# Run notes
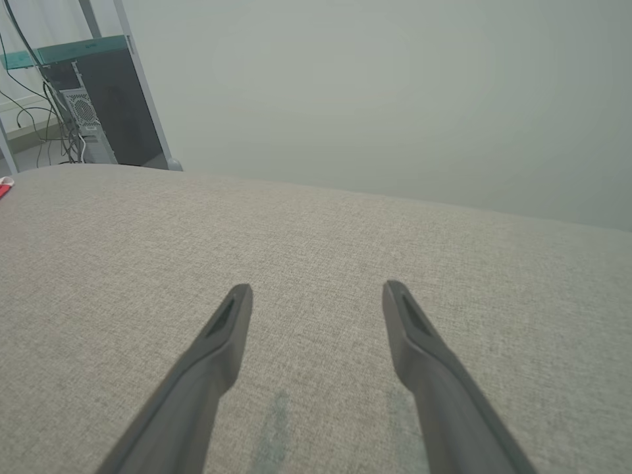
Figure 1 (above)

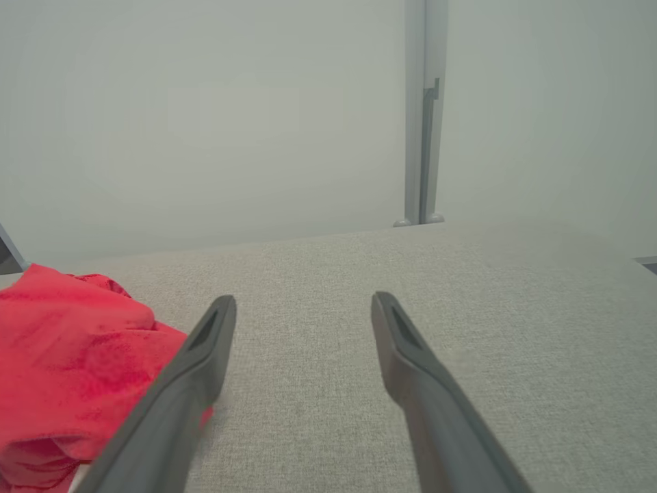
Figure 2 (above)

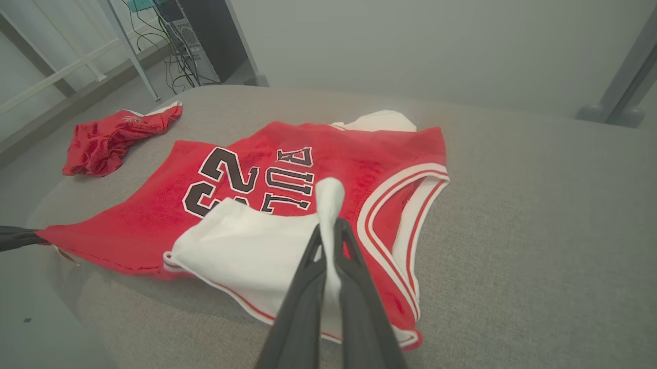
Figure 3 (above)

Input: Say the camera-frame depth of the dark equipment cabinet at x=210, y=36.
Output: 115.4 centimetres
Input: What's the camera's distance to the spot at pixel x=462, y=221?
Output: 23.9 centimetres
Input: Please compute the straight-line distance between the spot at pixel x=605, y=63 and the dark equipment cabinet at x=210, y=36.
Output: 134.9 centimetres
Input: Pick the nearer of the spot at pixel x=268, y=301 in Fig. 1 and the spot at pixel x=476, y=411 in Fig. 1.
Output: The spot at pixel x=476, y=411 in Fig. 1
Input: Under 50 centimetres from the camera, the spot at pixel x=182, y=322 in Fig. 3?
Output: Yes
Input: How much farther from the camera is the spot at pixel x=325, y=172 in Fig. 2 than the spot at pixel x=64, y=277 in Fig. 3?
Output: 35.2 centimetres
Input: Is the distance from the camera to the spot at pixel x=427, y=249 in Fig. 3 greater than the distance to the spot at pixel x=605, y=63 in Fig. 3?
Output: No
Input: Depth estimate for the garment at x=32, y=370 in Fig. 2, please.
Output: 19.5 centimetres
